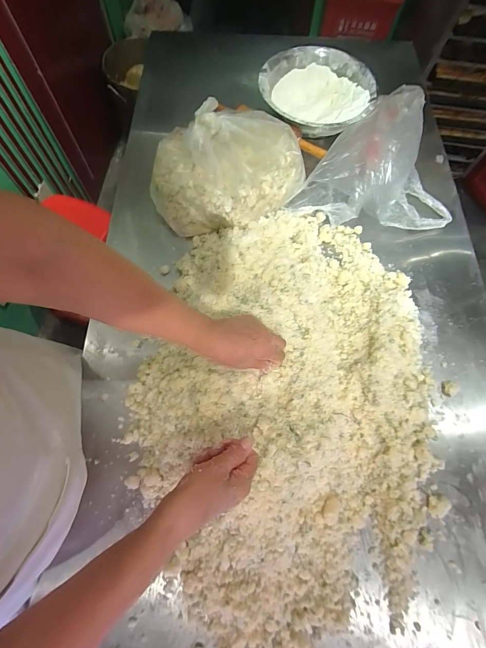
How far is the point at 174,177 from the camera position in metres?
0.628

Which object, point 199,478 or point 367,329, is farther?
point 367,329

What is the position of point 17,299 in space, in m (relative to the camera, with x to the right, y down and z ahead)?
(-0.206, -0.023, 0.286)

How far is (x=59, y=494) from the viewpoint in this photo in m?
0.362

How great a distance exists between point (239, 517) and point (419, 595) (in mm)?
293

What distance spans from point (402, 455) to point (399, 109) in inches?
29.75

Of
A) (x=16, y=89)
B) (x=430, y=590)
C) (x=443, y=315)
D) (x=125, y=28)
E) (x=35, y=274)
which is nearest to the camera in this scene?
(x=35, y=274)

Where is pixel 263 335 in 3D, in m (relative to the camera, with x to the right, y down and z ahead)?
(0.031, 0.016, 0.460)

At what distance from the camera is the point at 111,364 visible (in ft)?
1.884

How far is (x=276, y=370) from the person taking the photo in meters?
0.520

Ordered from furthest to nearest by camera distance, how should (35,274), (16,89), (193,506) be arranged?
(16,89) → (193,506) → (35,274)

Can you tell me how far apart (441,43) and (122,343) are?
1.615 meters

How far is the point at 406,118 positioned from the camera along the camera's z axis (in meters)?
0.694

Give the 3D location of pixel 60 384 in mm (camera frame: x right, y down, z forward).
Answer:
(-250, 83, 430)

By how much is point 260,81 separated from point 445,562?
3.353ft

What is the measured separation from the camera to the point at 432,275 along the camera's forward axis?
0.656 m

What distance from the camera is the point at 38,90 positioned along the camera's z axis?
116.4 cm

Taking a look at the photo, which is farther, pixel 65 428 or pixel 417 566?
pixel 417 566

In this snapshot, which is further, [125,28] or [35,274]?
[125,28]

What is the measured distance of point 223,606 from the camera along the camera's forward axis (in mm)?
436

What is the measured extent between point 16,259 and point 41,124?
1312 millimetres

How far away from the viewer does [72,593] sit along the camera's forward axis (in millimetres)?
283

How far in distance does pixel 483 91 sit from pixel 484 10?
0.296 meters
